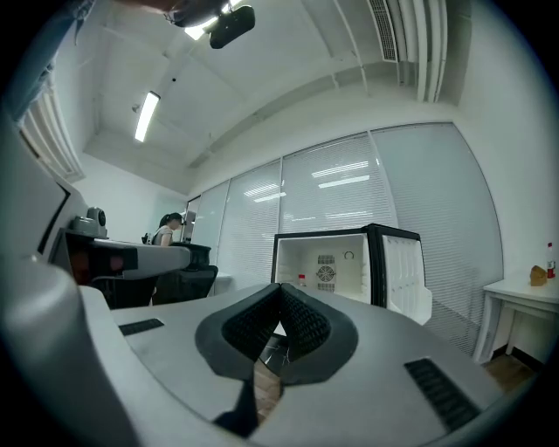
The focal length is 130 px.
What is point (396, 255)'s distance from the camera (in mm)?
400

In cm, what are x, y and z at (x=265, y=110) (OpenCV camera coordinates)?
(-27.0, -201.7, 205.6)

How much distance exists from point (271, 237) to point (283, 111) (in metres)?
2.18

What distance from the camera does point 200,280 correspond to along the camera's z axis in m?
0.84

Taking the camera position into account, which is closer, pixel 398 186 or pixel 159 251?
pixel 159 251

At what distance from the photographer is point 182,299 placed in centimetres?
71.0

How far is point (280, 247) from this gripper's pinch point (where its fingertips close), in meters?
0.51

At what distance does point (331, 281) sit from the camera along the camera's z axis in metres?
0.62

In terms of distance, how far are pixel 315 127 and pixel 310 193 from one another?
960 millimetres

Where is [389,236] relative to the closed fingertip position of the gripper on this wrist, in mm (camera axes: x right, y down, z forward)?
(428, 14, 310)

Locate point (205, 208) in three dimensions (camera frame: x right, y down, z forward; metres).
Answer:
(-1.554, -0.218, 2.568)

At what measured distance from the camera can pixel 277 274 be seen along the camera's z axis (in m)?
0.56

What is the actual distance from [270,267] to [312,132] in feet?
5.70

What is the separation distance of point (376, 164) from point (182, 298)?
6.259ft

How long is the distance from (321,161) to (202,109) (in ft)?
8.12

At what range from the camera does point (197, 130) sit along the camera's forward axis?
230.7 cm

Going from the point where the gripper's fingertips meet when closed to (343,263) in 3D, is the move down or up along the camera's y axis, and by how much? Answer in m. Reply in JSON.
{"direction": "down", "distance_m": 0.178}

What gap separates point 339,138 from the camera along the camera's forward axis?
1.28 m

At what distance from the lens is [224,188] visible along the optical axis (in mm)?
2334

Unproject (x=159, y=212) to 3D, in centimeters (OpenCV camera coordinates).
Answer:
(-323.8, -16.0, 284.2)

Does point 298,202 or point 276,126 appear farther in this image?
point 276,126

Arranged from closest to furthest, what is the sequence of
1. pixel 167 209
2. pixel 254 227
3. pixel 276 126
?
pixel 254 227 < pixel 276 126 < pixel 167 209

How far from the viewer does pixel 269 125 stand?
6.785ft

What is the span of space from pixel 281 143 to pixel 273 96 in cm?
88.5

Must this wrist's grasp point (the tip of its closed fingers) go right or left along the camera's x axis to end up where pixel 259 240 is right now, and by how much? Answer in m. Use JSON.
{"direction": "left", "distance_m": 0.230}

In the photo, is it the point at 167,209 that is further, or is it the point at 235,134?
the point at 167,209

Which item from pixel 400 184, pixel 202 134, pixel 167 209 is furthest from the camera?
pixel 167 209
